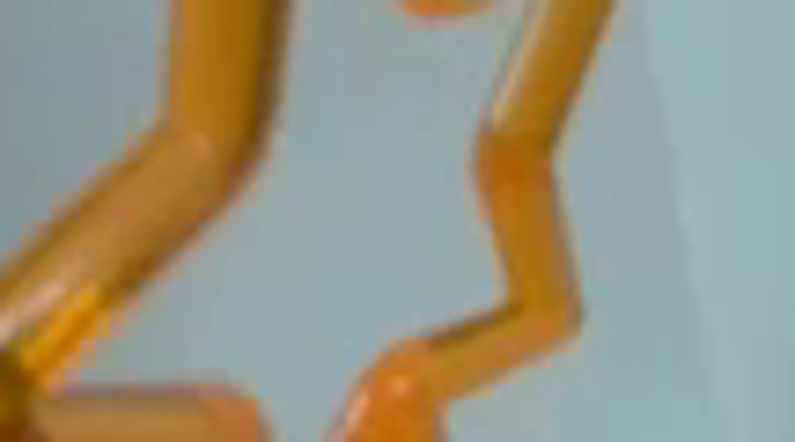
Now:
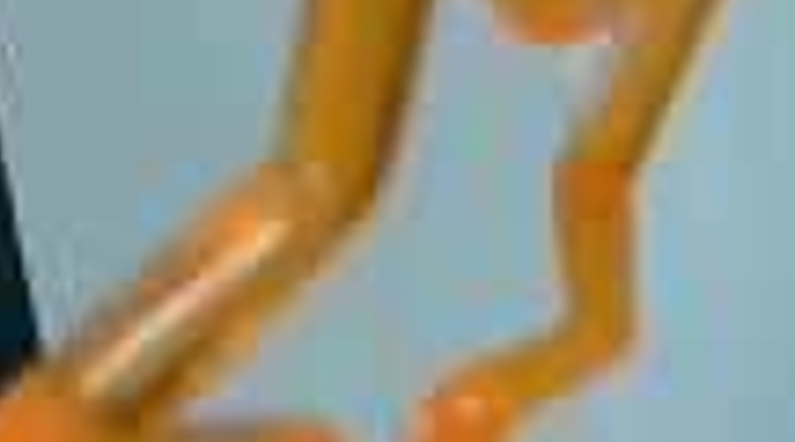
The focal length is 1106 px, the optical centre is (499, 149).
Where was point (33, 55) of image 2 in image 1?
out of view
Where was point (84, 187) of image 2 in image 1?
[3, 105]
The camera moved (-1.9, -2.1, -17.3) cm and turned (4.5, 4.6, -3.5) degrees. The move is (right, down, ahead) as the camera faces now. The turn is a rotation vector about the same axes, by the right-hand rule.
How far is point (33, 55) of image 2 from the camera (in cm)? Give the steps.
Match in image 1: out of view, so can't triangulate
Depth: about 65.0 cm
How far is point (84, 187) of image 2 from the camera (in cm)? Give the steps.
Match in image 1: (3, 105)
Lens distortion: too large to triangulate
Depth: about 65.0 cm
